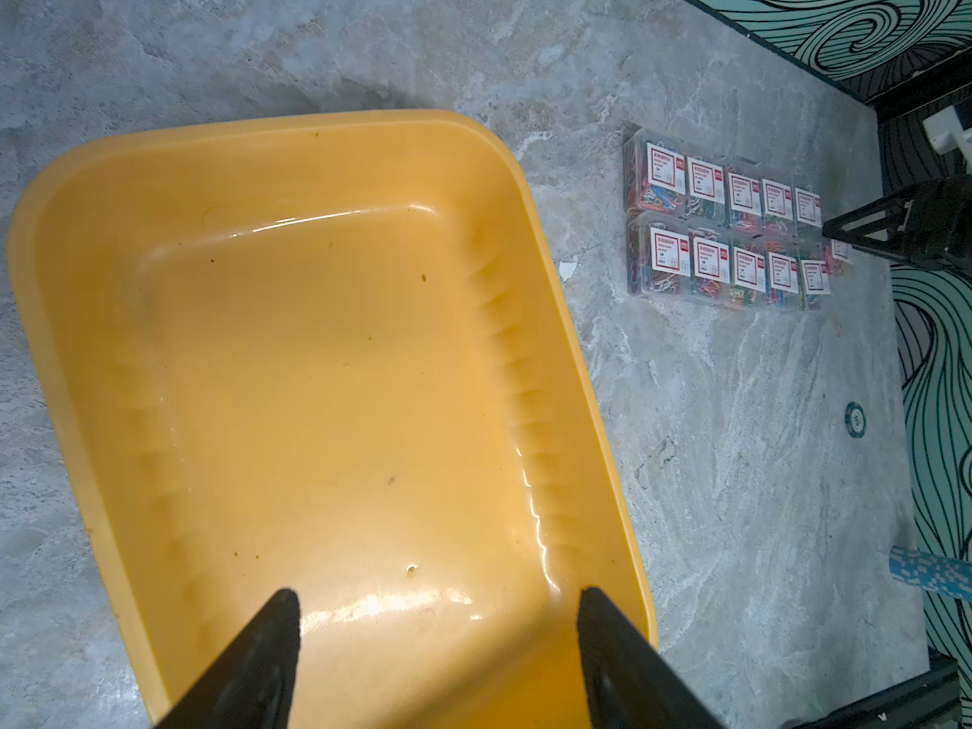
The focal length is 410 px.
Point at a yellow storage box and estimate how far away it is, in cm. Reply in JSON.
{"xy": [316, 378], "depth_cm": 26.1}
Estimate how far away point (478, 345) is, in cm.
30.5
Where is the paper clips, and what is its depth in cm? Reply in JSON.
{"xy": [726, 220], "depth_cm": 40.7}
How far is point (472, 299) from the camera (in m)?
0.303
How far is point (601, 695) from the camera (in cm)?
8.2
